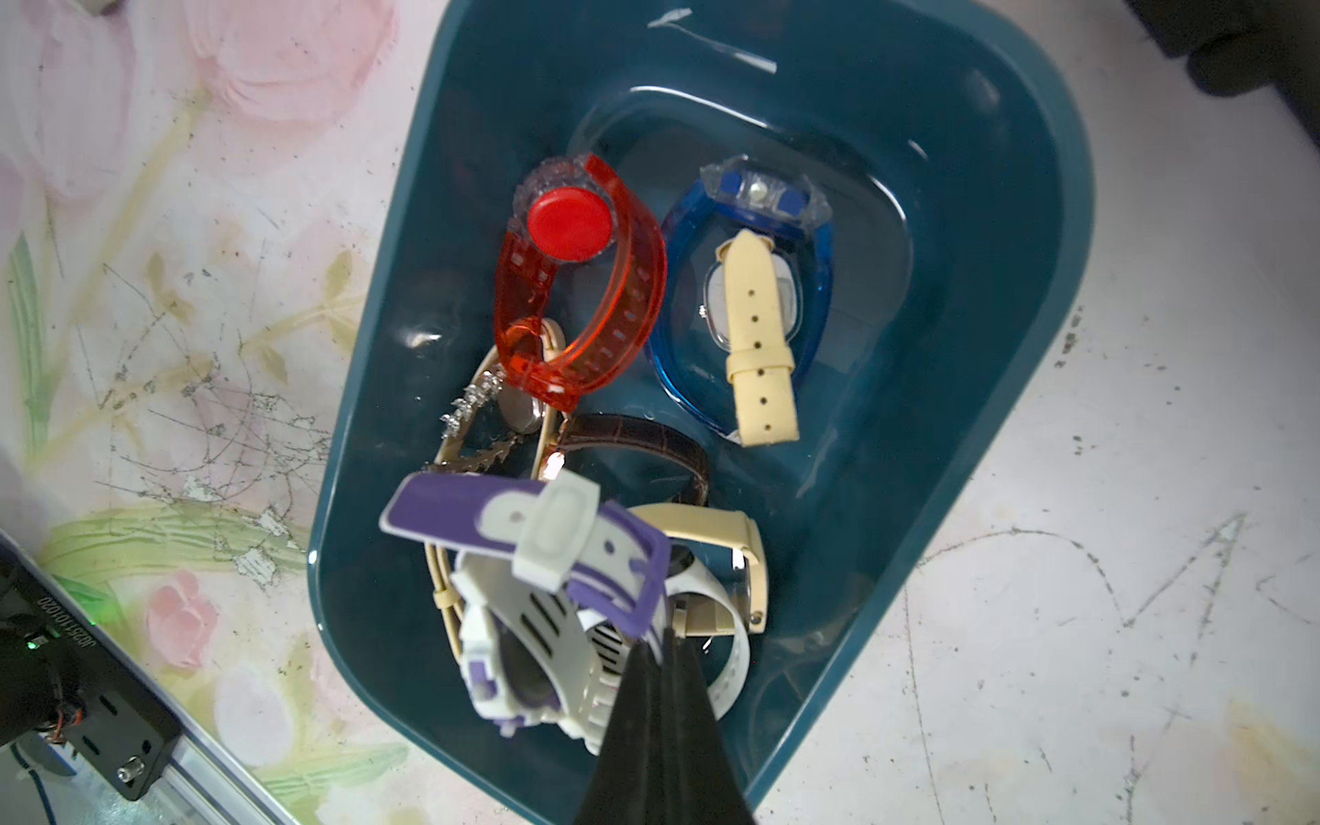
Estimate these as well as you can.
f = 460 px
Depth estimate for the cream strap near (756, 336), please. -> 122 millimeters.
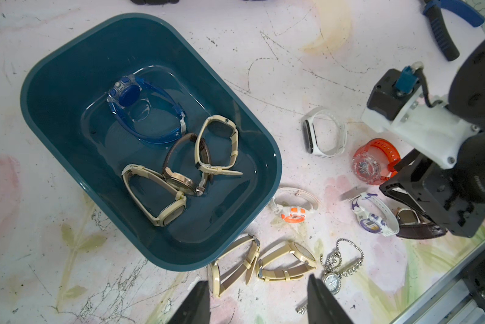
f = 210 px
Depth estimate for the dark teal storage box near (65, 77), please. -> 217 millimeters.
